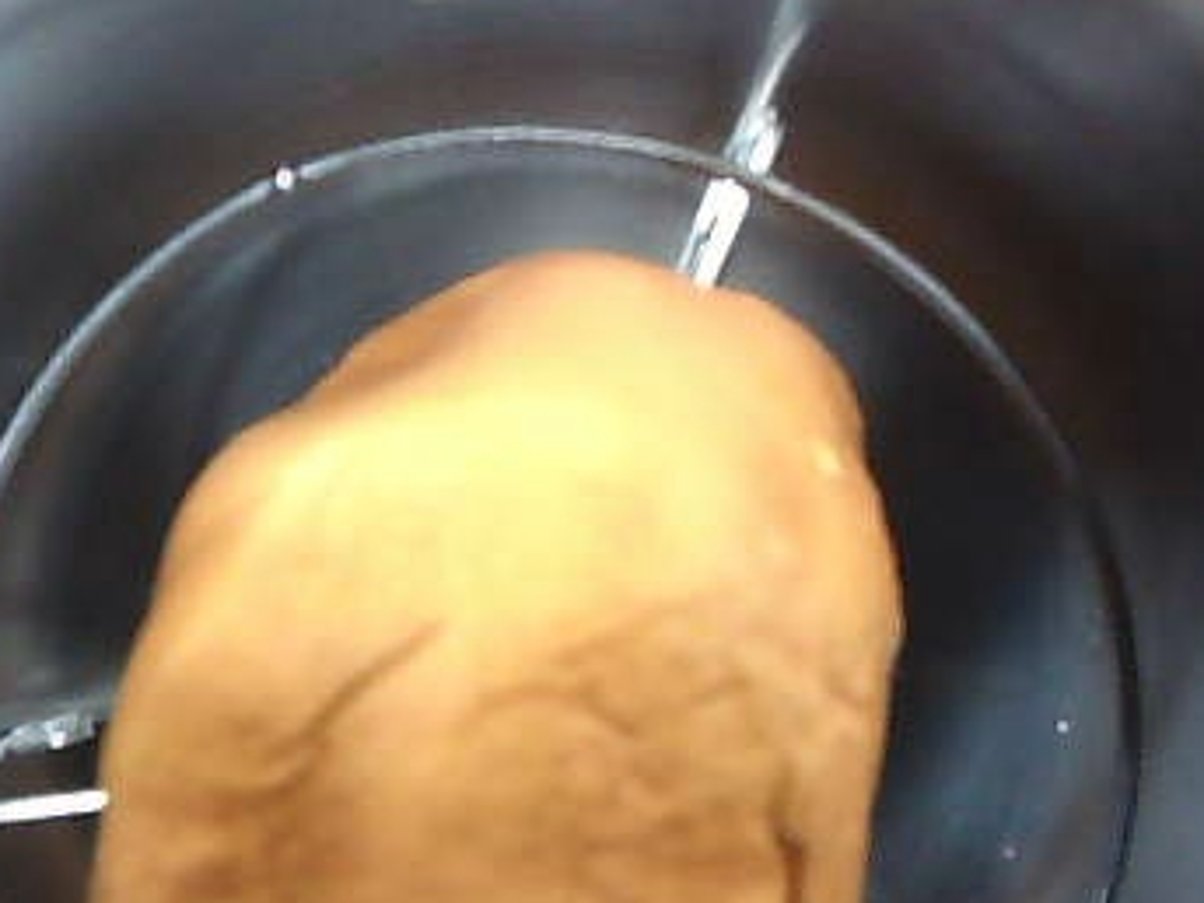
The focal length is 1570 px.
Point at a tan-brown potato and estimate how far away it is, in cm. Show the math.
Position in the image: (498, 859)
Endpoints: (110, 810), (862, 888)
Span in the image = √((862 − 110)² + (888 − 810)²) = 756 px
True span ≈ 4.6 cm
Depth = focal length × true span ÷ span in the image = 1570 × 4.6 ÷ 756 = 9.6 cm
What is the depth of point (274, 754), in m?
0.092
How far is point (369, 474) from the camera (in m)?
0.090
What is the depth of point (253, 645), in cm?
9.2
